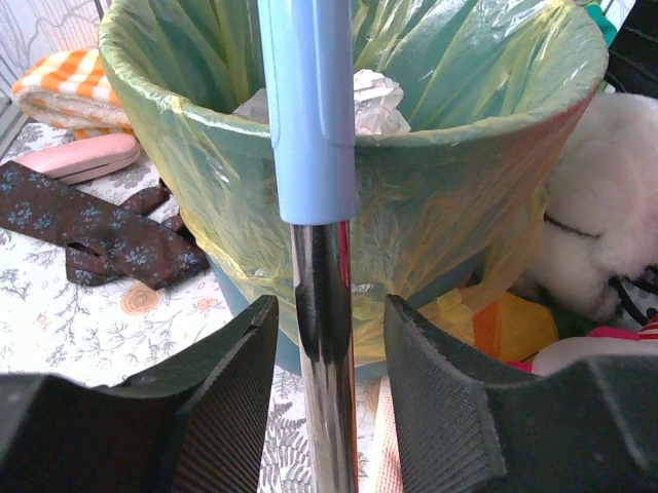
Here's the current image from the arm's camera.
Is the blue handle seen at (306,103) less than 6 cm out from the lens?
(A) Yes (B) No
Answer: (B)
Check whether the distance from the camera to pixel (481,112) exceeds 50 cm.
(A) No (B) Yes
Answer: (A)
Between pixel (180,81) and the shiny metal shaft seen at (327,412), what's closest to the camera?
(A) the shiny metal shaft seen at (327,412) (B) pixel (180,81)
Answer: (A)
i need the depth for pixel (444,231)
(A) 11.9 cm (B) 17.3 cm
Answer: (B)
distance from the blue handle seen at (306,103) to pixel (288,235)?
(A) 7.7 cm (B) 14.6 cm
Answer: (A)
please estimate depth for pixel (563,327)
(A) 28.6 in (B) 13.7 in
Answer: (B)
